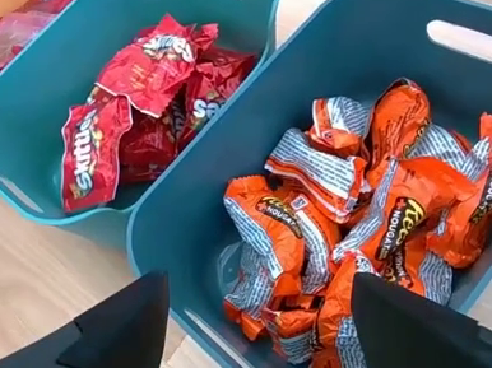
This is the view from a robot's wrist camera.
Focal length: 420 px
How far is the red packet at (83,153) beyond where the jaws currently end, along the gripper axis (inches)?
6.6 inches ahead.
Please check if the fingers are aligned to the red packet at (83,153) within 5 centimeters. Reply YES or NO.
NO
